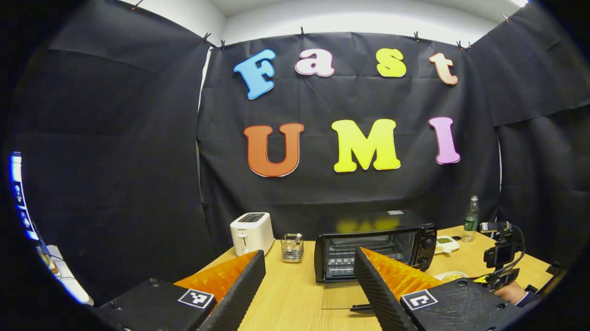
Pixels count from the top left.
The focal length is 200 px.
### Between pixel (285,156) and pixel (423,75), how far is it, in inches? Number only.
37.7

### Between pixel (236,84) and pixel (275,16), how far is it, in inches? Number only.
31.2

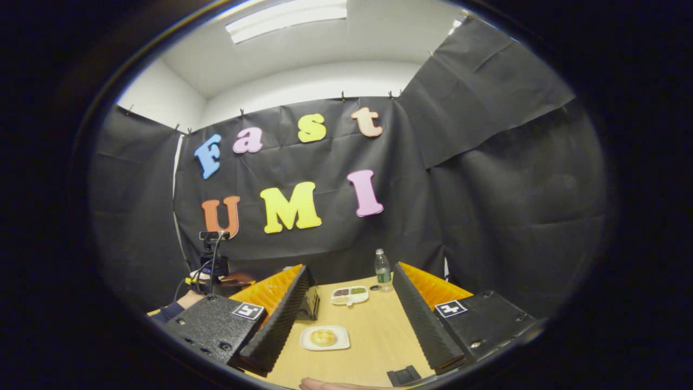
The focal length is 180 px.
### Between pixel (475,150) and pixel (276,105), how far is it, in inches? Number only.
60.3

### Between pixel (357,182) and pixel (379,161), how far is it, in inches? Number only.
8.5

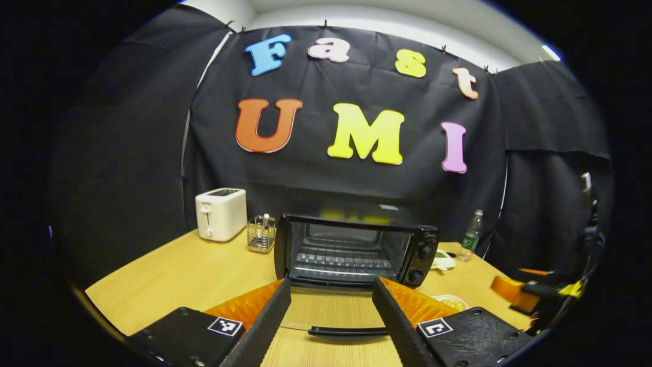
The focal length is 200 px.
### Between pixel (258,319) and pixel (236,265), how far is it, in inches? Number only.
16.6

### Between pixel (437,273) and pixel (343,163), how far is it, in inches? Number only.
23.5

